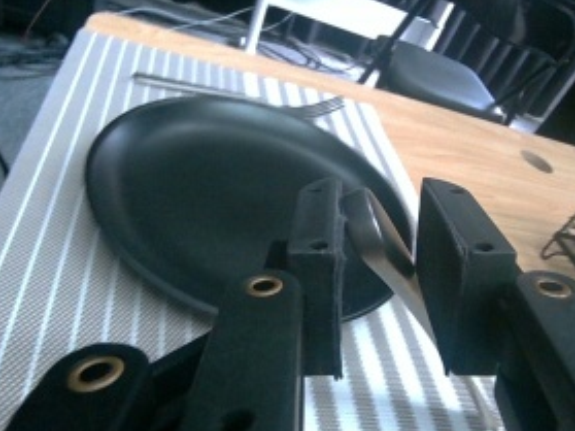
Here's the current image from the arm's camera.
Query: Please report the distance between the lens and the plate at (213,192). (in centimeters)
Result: ~31.5 cm
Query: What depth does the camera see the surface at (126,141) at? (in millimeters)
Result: ~299 mm
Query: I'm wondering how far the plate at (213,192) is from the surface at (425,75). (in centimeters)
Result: ~105.1 cm
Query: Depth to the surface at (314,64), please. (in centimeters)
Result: ~209.0 cm
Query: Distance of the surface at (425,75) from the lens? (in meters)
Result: ~1.196 m
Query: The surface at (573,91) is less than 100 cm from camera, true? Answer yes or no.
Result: no
